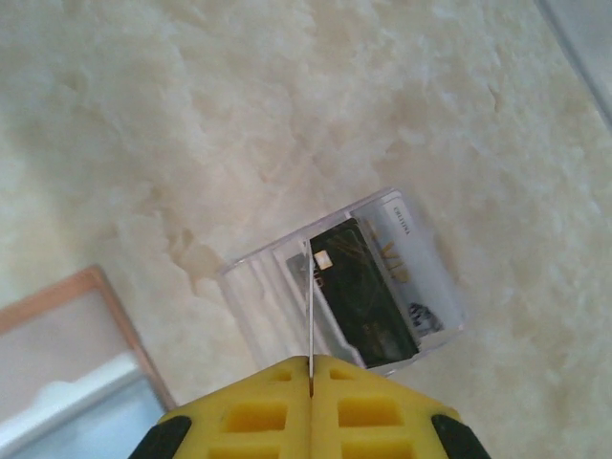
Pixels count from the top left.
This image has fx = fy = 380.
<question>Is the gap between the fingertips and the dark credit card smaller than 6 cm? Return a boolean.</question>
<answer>False</answer>
